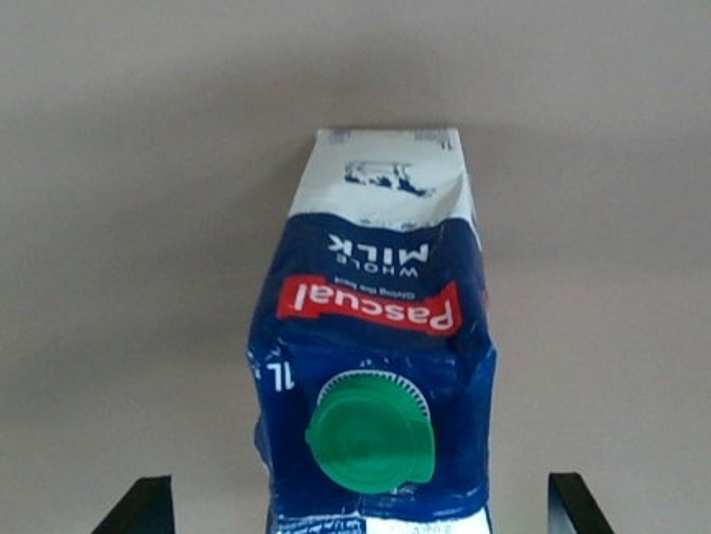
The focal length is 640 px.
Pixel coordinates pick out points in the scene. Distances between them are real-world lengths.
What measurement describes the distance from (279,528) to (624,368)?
0.283m

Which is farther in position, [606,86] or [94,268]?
[94,268]

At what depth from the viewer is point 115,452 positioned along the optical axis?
44.2 centimetres

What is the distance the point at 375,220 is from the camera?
24.0 cm

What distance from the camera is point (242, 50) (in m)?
0.321

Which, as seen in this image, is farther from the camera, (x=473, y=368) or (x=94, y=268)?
(x=94, y=268)

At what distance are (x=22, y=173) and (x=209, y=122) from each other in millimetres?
109

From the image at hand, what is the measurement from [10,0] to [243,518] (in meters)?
0.354

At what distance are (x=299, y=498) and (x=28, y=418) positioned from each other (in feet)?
1.049

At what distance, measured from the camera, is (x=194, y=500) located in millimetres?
458

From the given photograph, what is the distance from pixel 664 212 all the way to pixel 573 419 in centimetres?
15.1

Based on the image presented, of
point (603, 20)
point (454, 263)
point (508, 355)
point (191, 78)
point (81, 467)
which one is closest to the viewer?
point (454, 263)

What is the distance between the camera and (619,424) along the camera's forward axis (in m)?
0.413

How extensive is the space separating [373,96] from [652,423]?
28.3cm

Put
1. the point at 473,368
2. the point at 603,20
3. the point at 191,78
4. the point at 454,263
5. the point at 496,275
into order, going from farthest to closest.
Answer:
the point at 496,275 → the point at 191,78 → the point at 603,20 → the point at 454,263 → the point at 473,368

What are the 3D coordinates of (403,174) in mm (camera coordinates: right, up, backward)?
(21, 40, -276)

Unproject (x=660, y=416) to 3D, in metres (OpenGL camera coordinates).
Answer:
(0.203, -0.099, -0.409)

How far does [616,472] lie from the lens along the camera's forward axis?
43.1cm

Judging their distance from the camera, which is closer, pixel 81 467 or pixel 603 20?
pixel 603 20

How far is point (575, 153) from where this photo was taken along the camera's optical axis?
33.5 cm

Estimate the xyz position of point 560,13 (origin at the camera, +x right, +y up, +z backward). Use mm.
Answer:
(102, 125, -304)

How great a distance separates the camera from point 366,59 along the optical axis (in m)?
0.320

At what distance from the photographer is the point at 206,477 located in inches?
17.66
